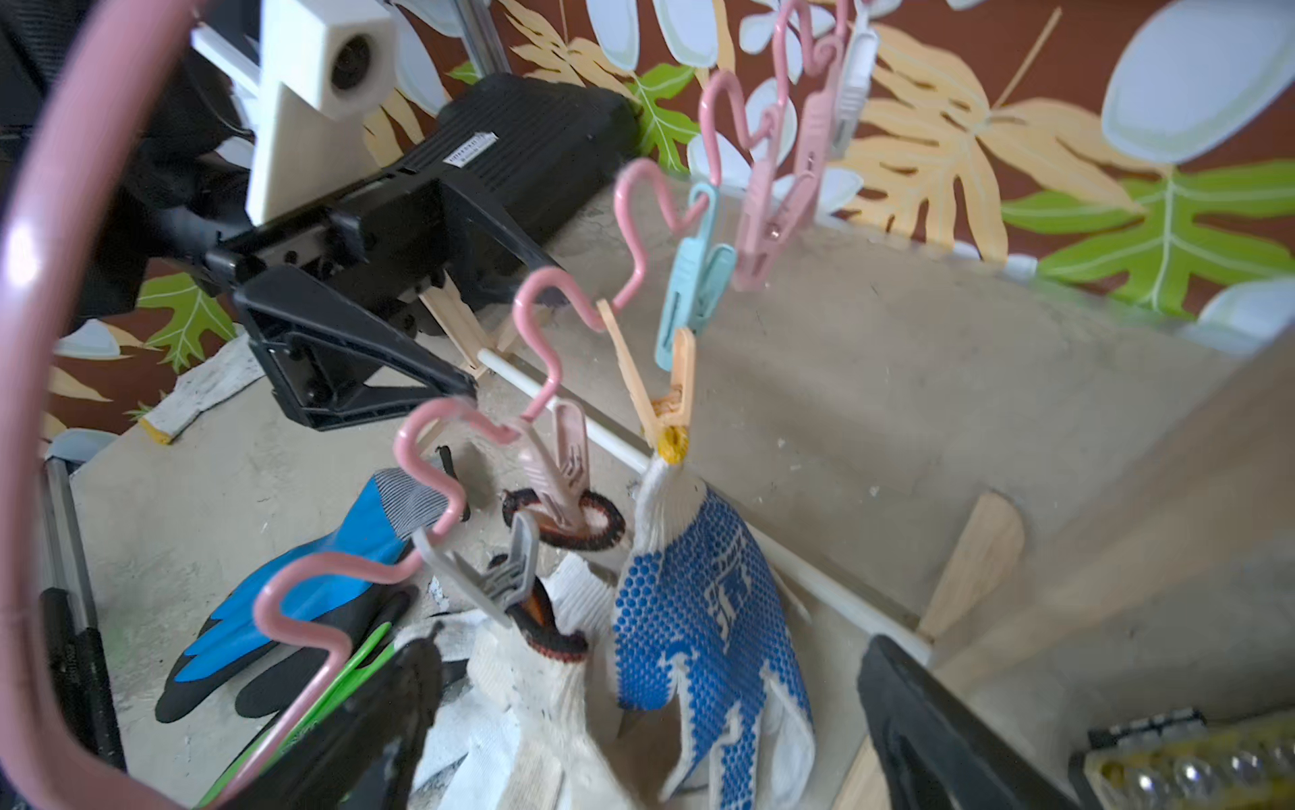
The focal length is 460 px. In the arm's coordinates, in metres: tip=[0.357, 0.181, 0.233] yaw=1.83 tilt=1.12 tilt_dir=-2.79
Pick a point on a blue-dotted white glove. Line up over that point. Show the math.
Blue-dotted white glove: at (701, 610)
Where the gripper would land: (701, 717)
Error right in the image ≈ 0.006 m
Error up in the image ≈ 0.034 m
Image right, in the arm's axes = (cos(yaw), sin(yaw)) = (cos(1.83), sin(1.83)) = (-0.256, 0.967)
Image up, in the arm's axes = (-sin(yaw), cos(yaw)) = (-0.967, -0.256)
Move = error right × image right + error up × image up = 0.006 × (-0.256, 0.967) + 0.034 × (-0.967, -0.256) = (-0.034, -0.003) m
New position = tip + move = (0.357, 0.181) + (-0.034, -0.003) = (0.323, 0.178) m
Length of the move = √((-0.034)² + (-0.003)²) = 0.034 m
Lined up before the move (within 0.02 m)? 0.034 ≥ 0.02, so no
